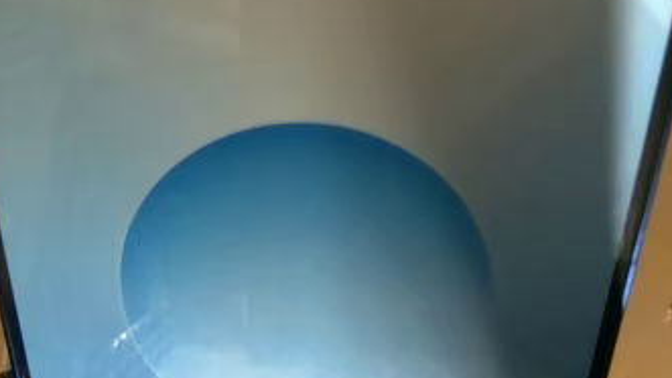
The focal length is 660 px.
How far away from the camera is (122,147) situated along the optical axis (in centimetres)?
7.2

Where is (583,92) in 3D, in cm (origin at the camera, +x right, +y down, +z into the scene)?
(2.5, -1.0, 6.8)

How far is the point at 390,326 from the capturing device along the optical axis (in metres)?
0.081

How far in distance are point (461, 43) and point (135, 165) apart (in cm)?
3.7

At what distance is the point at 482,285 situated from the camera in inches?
3.06

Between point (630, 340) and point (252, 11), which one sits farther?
point (630, 340)

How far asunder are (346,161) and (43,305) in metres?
0.041

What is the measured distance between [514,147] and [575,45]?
0.039 ft

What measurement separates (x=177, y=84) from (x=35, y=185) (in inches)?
0.83

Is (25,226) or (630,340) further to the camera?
(630,340)

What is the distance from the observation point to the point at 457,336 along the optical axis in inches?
3.18

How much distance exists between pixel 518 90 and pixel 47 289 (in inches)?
2.32

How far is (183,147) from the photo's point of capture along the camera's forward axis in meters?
0.072

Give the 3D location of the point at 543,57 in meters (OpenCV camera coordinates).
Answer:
(0.021, -0.013, 0.067)

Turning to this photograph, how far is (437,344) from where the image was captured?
0.081 meters

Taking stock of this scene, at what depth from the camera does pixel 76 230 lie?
76 millimetres

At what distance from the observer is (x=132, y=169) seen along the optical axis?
0.073 m

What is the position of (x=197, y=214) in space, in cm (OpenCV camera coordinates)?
(-1.6, 0.3, 7.5)

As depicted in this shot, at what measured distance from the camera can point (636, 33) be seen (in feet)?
0.217

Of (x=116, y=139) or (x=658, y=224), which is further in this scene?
(x=658, y=224)

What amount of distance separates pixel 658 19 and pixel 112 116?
0.186ft
